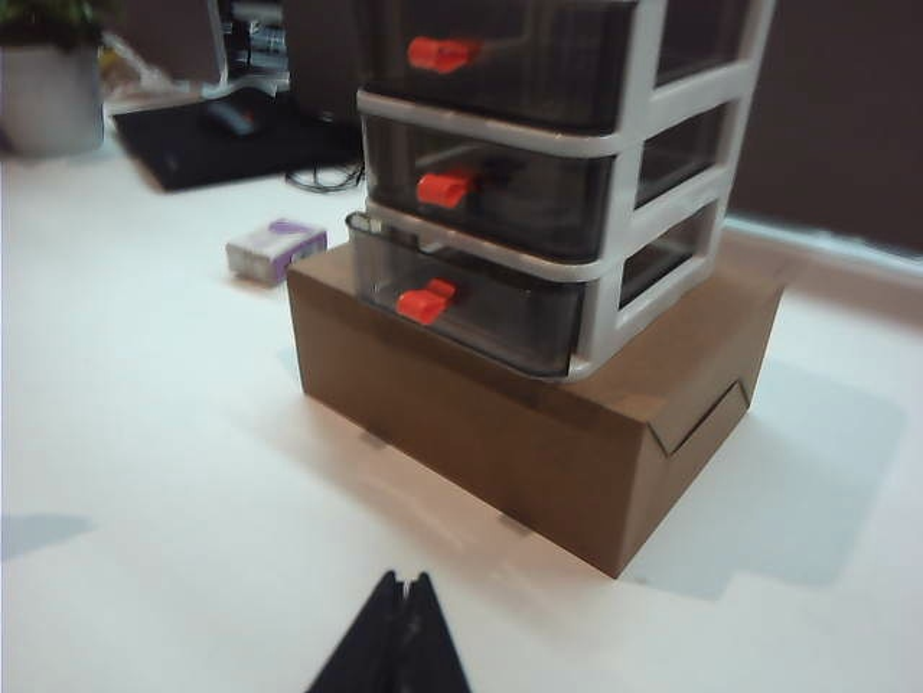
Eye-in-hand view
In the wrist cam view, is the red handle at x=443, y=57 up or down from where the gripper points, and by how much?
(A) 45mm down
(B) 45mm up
(B)
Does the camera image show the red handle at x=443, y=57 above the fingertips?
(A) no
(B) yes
(B)
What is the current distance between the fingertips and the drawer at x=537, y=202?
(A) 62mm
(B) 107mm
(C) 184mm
(C)
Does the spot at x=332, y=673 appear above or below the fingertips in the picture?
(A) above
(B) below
(B)
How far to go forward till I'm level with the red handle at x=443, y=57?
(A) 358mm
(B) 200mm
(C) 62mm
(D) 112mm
(B)
